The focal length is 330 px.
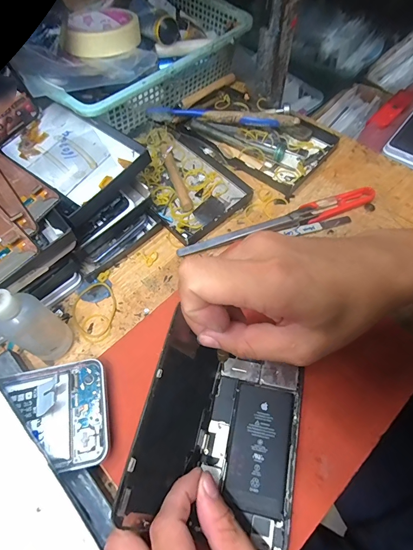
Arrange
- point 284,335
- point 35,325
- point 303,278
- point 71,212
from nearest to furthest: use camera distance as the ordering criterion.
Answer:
1. point 303,278
2. point 284,335
3. point 35,325
4. point 71,212

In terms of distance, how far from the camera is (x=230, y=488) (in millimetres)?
234

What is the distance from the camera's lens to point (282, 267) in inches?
6.83

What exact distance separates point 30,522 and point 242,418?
6.77 inches

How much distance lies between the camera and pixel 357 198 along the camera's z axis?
0.370 m

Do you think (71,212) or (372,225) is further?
(372,225)

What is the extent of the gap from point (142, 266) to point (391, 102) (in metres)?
0.438

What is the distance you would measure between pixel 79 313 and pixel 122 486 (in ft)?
0.564

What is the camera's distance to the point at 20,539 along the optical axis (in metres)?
0.229

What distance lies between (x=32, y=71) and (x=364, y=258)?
1.241 feet

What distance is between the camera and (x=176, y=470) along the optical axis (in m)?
0.223

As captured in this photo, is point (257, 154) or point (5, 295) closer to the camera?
point (5, 295)

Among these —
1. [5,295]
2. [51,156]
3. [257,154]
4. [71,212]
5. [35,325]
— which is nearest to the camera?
[5,295]

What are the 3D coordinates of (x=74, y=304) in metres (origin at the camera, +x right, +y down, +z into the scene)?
(-0.128, 0.029, 0.322)

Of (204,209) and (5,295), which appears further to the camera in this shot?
(204,209)

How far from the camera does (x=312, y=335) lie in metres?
0.190

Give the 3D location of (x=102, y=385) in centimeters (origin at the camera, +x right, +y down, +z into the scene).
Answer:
(-8.3, 8.8, 26.3)

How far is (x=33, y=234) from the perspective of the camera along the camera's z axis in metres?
0.274

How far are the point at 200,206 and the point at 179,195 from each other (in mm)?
26

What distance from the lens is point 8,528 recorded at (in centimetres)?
22.8

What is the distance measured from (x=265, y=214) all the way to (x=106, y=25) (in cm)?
31.9

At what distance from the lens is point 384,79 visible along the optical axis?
1.990 ft

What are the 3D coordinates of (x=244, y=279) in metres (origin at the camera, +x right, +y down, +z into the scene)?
(0.019, 0.003, 0.170)
